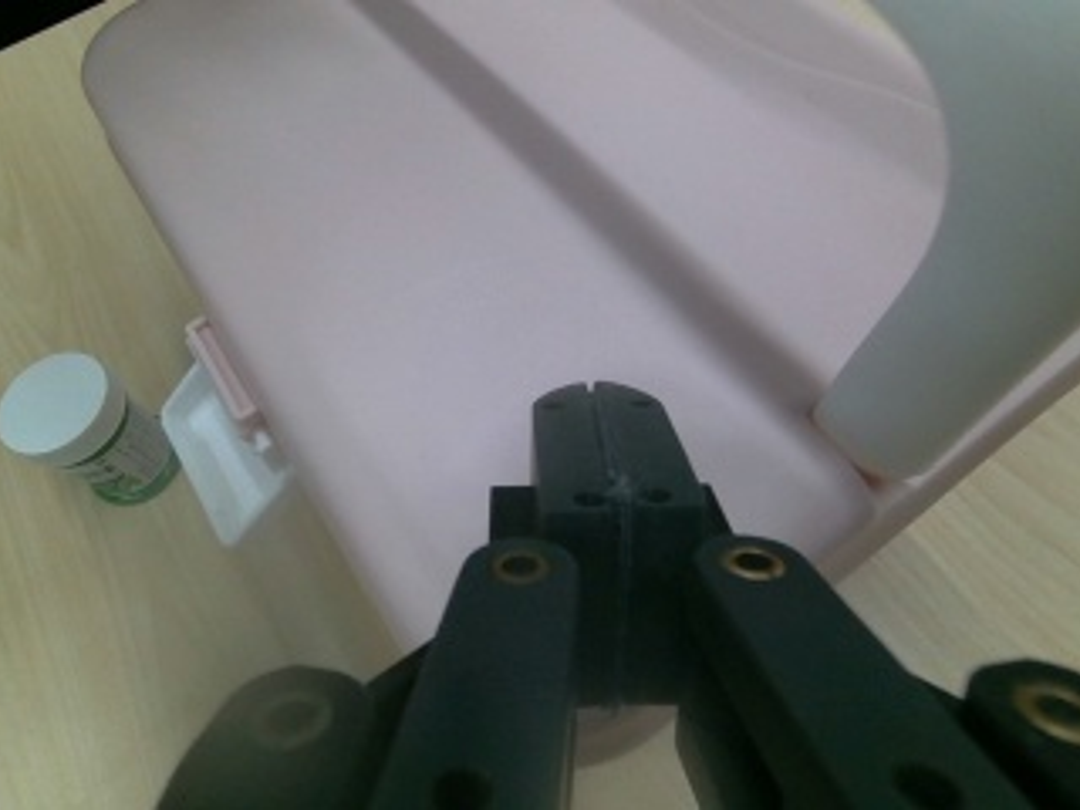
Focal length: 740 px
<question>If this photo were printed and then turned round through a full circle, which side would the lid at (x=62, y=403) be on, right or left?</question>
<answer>left</answer>
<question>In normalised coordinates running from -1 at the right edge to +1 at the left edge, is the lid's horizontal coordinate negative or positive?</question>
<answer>positive</answer>
